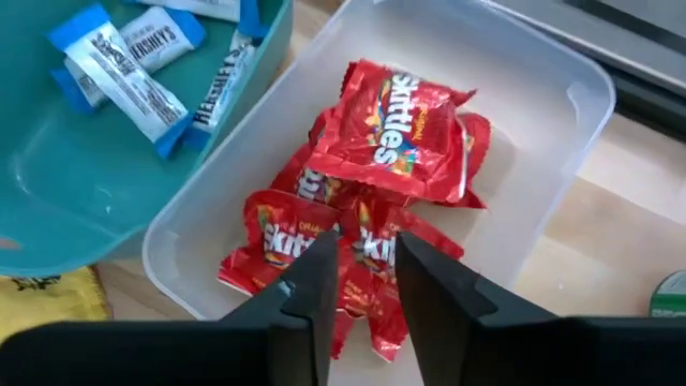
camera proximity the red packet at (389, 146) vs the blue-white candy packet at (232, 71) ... the red packet
